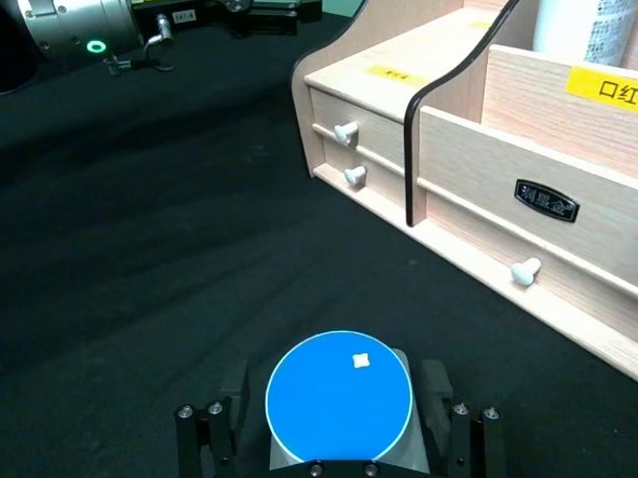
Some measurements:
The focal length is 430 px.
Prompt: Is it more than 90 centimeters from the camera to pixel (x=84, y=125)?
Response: No

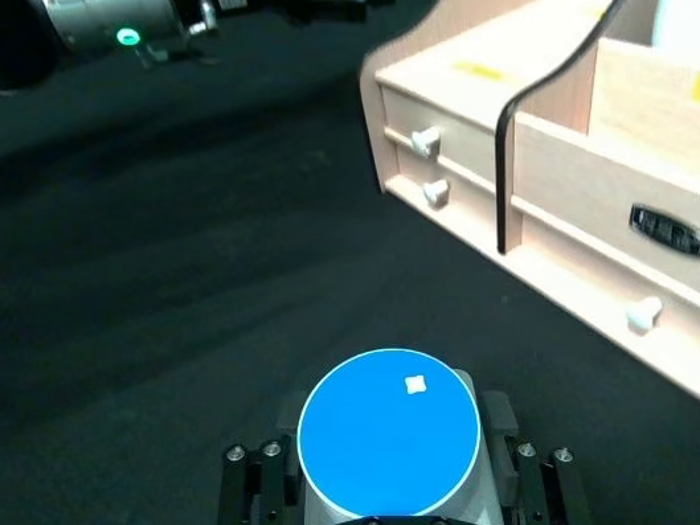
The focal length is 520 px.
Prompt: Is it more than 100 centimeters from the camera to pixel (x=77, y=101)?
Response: No

